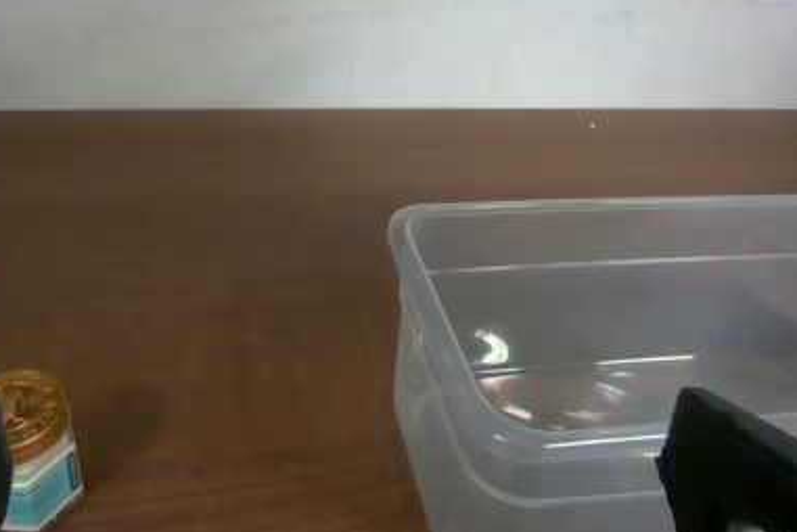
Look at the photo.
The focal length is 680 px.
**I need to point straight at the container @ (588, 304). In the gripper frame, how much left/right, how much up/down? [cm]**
Move the gripper 12.1 centimeters right and 12.6 centimeters down.

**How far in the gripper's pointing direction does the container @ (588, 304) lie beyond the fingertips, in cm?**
About 20.3 centimeters.

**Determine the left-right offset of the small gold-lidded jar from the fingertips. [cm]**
It comes to 11.6 centimeters left.

